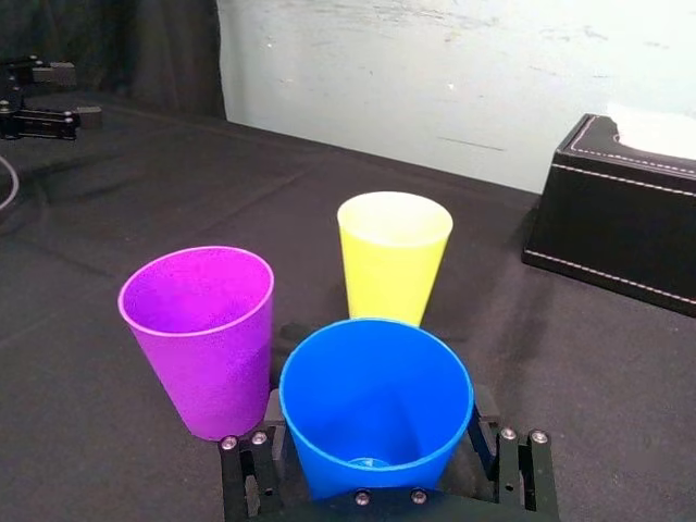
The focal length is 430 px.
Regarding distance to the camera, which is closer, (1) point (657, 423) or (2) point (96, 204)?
(1) point (657, 423)

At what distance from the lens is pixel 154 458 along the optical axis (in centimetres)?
20.3

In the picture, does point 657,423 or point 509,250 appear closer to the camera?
point 657,423

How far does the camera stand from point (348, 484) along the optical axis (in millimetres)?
137

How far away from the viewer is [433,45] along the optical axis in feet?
2.29

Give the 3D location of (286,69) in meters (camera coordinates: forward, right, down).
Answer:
(0.880, -0.136, -0.411)

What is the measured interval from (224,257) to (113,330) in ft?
0.40

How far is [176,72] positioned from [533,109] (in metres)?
0.69

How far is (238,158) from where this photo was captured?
534mm

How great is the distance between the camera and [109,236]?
371 mm

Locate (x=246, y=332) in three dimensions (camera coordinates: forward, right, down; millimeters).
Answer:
(170, -42, 26)

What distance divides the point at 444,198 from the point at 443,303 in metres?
0.18

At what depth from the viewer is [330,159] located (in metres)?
0.54

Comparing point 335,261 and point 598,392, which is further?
point 335,261

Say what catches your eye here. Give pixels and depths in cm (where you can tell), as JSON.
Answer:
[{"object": "black tissue box", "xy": [625, 218], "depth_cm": 29.3}, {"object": "yellow-green cup", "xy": [394, 256], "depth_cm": 21.6}, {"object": "purple cup", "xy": [208, 327]}, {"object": "blue cup", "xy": [375, 418], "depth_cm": 18.7}]

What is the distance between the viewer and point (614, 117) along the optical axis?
1.039 ft

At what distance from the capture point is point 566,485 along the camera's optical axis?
0.20 meters

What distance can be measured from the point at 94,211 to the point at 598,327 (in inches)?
17.43
